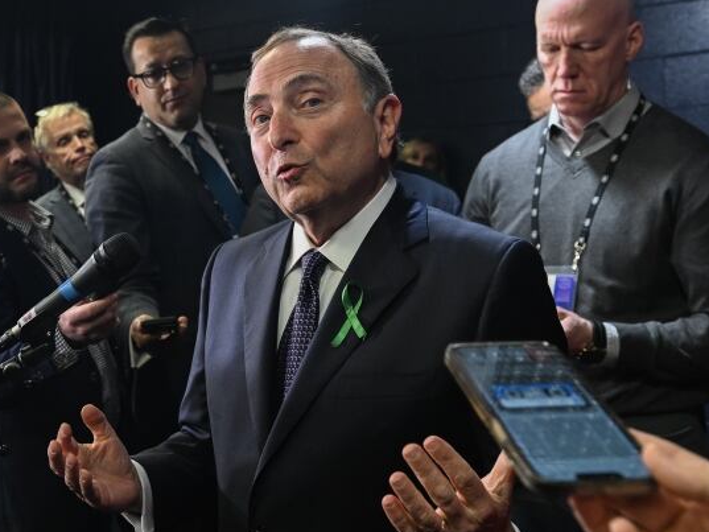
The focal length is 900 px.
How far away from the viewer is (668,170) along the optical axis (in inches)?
74.3

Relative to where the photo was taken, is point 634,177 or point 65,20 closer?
point 634,177

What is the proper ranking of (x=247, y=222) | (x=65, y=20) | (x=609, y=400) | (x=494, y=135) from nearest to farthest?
(x=609, y=400) → (x=247, y=222) → (x=494, y=135) → (x=65, y=20)

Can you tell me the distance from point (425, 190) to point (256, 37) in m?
2.90

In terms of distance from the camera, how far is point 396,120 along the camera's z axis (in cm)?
148

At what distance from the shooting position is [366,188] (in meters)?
1.41

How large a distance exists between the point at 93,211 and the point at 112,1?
11.5 ft

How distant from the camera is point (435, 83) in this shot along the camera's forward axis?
176 inches

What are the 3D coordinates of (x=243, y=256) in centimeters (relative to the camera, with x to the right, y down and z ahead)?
(-19, -2, 152)

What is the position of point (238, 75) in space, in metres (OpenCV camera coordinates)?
(-0.67, -1.09, 5.16)

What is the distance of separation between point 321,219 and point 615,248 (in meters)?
0.78

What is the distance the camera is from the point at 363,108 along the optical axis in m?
1.43

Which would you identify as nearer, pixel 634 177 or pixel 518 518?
pixel 518 518

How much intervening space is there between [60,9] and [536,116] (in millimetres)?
3347

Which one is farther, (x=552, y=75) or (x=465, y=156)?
(x=465, y=156)

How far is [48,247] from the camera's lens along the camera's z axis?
2.30 metres

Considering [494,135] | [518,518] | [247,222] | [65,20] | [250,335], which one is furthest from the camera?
[65,20]

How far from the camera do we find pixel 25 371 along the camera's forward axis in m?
1.56

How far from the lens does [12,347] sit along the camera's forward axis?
1.77m

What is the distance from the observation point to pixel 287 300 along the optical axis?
1415mm

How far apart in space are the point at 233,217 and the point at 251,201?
0.07 m

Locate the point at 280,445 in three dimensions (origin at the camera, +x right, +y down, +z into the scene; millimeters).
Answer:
(-103, 250, 1239)

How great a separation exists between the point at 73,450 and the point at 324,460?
13.9 inches
